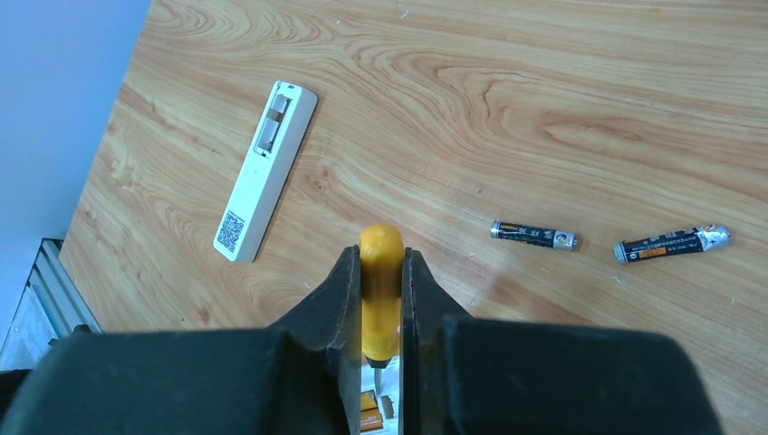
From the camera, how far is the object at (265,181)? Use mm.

Its depth is about 304 mm.

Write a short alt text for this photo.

A gripper with a yellow-handled tool above a white device and two loose batteries.

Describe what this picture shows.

A dark gripper holds a yellow-handled tool over a wood-grain surface where a slim white device with an open compartment and two batteries are lying.

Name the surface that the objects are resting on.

A wood-grain tabletop

